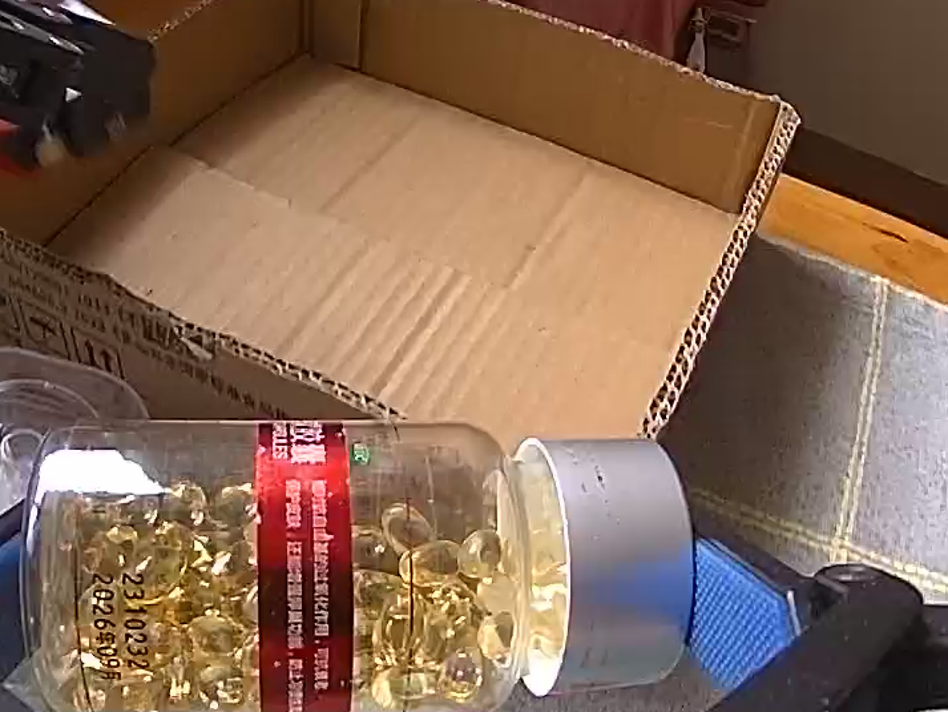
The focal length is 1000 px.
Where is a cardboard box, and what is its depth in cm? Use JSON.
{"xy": [384, 194], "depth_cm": 43.2}
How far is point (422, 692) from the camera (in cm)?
11.4
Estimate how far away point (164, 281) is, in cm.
38.1
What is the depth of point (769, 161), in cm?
36.7
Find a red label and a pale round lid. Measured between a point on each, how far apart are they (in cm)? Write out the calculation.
Red label: at (303, 459), depth ≈ 11.9 cm
Pale round lid: at (620, 495), depth ≈ 12.0 cm
Gap across the image ≈ 4.0 cm
Depth gap = 12.0 - 11.9 = 0.1 cm
Total distance = sqrt(gap across the image^2 + depth gap^2) = sqrt(4.0^2 + 0.1^2) = 4.0 cm
